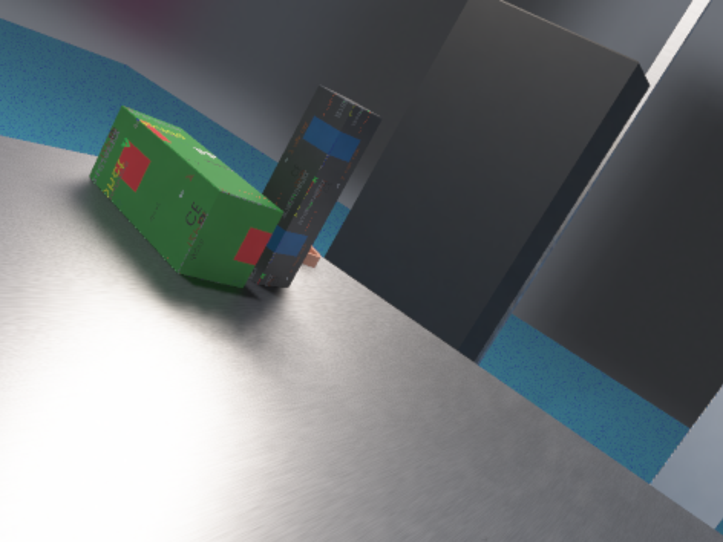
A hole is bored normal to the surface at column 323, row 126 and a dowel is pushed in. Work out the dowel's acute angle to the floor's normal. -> 90°.
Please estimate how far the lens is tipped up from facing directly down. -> 79°.
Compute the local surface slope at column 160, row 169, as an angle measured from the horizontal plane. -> 90°.
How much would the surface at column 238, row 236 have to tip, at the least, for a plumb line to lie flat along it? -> 0°.
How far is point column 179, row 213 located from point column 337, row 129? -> 5.6 in.
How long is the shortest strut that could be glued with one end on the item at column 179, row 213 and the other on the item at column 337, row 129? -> 0.8 in.
